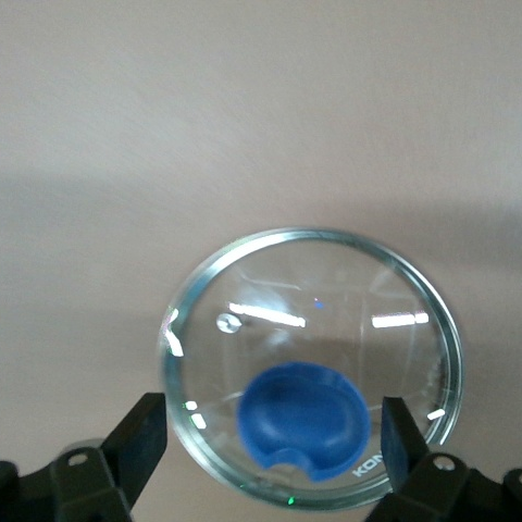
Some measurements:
<question>Would a 2.6 cm slot accommodate the blue knob located at (x=305, y=418) widthwise? (Y/N)</question>
<answer>N</answer>
<question>Tell me how far into the scene the blue knob located at (x=305, y=418) sits, measured from the camera. Answer in a sentence.</question>
<answer>The depth is 19.0 cm.</answer>
